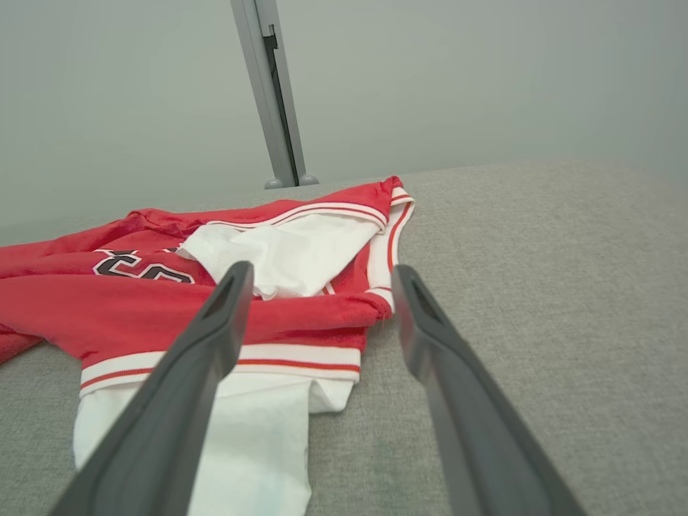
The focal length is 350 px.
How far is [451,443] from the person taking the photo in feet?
0.219

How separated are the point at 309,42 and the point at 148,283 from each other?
49.4 cm

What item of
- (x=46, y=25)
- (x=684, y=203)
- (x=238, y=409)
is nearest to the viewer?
(x=238, y=409)

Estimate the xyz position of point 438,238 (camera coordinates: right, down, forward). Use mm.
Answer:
(75, -16, 283)

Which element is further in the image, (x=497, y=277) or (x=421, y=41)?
(x=421, y=41)

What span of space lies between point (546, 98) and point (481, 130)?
0.112m

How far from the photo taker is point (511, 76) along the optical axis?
57.8cm

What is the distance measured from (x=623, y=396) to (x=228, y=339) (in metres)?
0.193

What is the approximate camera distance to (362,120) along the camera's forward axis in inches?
24.62

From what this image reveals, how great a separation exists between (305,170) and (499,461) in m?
0.668

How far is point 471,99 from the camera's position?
1.974ft

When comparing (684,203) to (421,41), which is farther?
(421,41)

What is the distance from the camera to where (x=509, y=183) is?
1.155 ft

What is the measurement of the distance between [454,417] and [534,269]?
0.694ft

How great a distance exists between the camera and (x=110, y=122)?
2.023 ft

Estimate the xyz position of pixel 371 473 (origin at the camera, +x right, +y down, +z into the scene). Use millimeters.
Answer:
(12, 95, 155)

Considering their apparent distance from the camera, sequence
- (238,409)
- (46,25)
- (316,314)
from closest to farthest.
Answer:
(238,409) → (316,314) → (46,25)

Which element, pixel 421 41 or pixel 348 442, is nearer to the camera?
pixel 348 442

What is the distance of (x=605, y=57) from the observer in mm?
558

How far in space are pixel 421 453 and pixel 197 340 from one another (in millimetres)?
128

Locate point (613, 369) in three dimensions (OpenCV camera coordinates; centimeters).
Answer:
(14.0, 5.8, 18.4)

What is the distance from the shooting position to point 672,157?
0.659 metres

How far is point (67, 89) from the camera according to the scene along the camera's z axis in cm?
57.9
